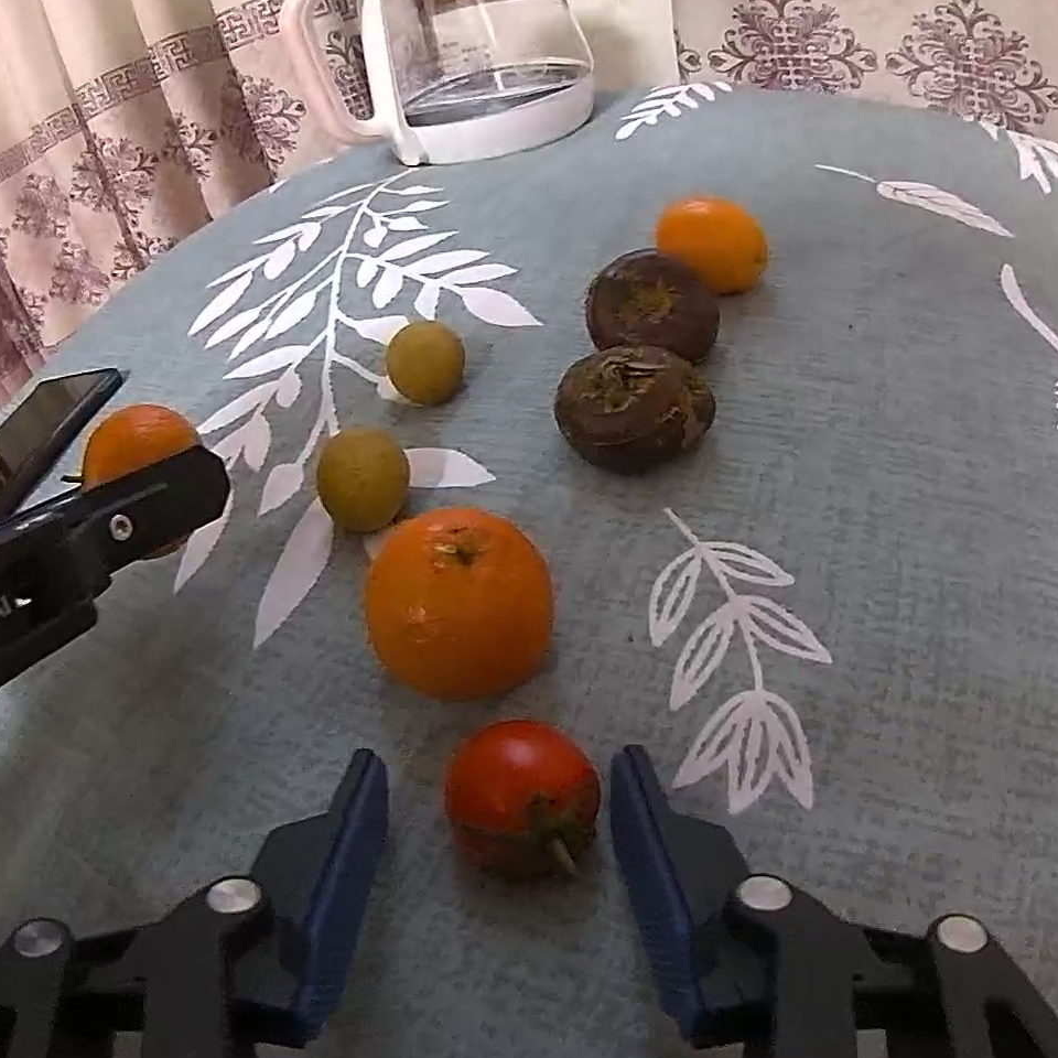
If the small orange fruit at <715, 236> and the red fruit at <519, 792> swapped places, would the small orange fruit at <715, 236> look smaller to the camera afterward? no
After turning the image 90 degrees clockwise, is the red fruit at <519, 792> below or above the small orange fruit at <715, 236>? above
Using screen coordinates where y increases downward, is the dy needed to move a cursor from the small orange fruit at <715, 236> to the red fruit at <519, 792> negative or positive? positive
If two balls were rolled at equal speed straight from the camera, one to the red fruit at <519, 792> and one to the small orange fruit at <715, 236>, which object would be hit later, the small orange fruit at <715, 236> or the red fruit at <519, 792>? the small orange fruit
